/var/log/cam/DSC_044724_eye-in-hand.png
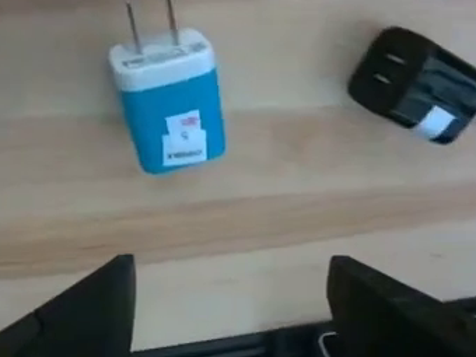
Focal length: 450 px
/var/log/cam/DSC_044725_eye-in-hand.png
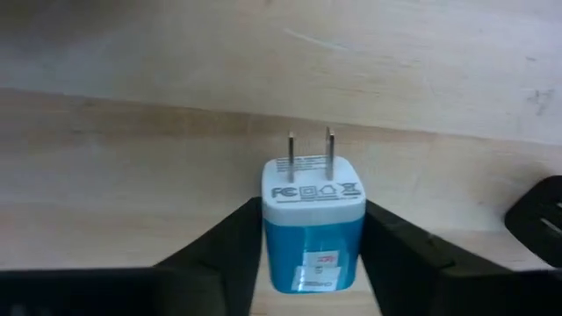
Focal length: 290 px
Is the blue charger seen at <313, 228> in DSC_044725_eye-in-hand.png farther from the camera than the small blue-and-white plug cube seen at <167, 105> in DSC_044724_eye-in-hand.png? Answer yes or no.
no
